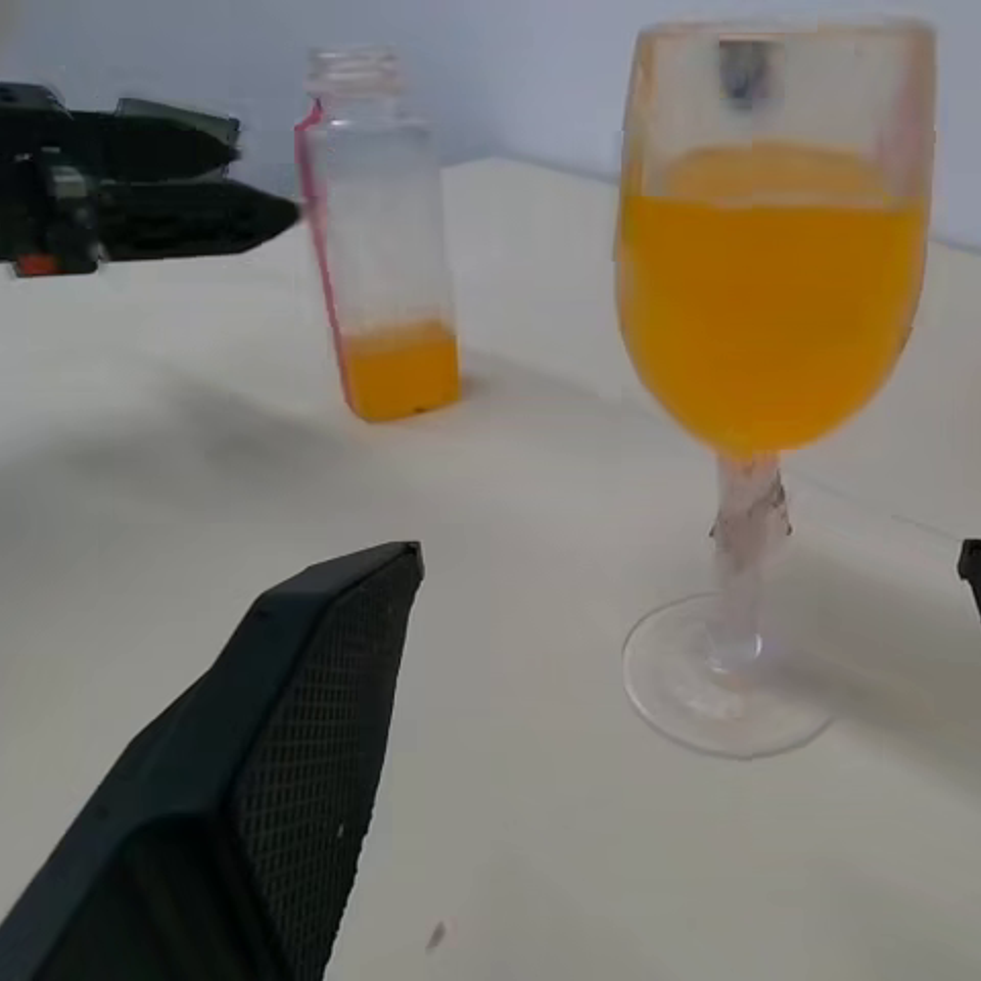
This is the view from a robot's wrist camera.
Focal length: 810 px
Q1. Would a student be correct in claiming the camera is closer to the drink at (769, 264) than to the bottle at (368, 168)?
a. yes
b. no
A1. a.

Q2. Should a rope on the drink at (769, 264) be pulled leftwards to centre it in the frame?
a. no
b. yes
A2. b.

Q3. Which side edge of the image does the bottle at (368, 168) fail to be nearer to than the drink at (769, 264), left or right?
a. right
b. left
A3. a.

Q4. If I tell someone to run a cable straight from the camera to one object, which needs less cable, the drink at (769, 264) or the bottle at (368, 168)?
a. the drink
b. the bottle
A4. a.

